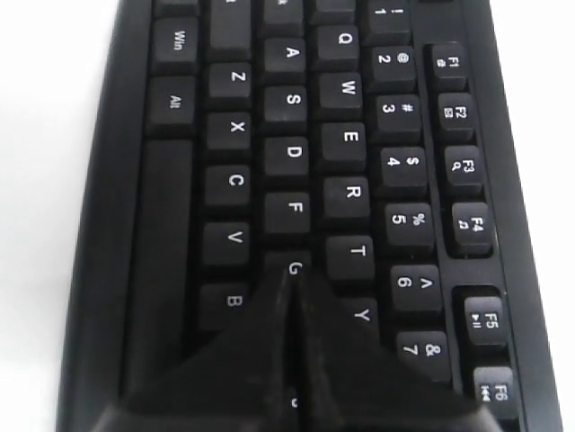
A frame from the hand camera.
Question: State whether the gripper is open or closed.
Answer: The gripper looks closed, with its two dark fingers together.

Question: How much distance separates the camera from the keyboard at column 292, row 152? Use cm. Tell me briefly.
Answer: 14.5 centimetres.

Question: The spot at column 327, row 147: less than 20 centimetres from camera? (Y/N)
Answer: Y

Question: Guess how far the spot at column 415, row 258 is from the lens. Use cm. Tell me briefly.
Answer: 13.7 centimetres, roughly.

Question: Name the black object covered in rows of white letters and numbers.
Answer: It is a computer keyboard.

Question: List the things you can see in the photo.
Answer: A black keyboard on a white surface and the dark gripper fingers are in view.

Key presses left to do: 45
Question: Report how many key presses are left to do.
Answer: 45 key presses

